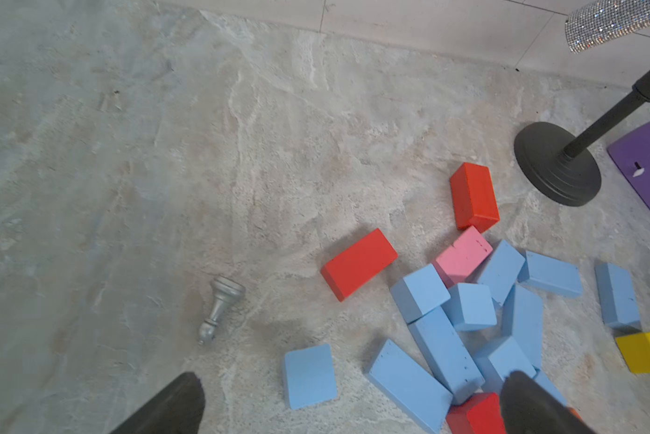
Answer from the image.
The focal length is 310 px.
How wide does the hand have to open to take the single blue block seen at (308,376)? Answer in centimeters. ~3 centimeters
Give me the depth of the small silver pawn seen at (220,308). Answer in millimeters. ~207 millimeters
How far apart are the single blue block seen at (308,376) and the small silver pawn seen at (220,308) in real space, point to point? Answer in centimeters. ~7 centimeters
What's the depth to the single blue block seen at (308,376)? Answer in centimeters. ~19 centimeters
